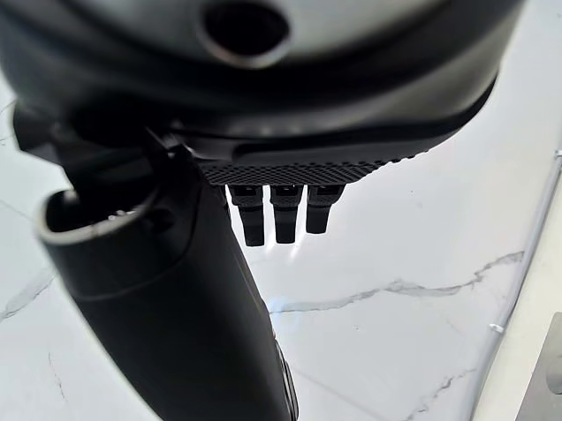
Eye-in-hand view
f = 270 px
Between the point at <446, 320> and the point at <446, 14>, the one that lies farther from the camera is the point at <446, 320>.
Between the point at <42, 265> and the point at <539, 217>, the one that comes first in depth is the point at <539, 217>.
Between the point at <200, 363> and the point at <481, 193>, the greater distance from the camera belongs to the point at <481, 193>.
